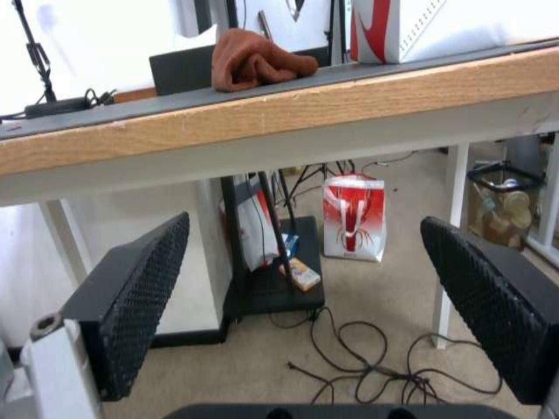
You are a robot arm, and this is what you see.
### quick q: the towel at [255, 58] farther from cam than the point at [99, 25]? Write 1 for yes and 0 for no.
0

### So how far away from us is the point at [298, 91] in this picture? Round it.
25 cm

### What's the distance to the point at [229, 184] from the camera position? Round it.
106 cm

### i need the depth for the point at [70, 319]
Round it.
7 cm

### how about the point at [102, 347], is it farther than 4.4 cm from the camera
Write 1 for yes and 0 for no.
1

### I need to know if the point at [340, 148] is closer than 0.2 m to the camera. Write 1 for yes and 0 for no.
0

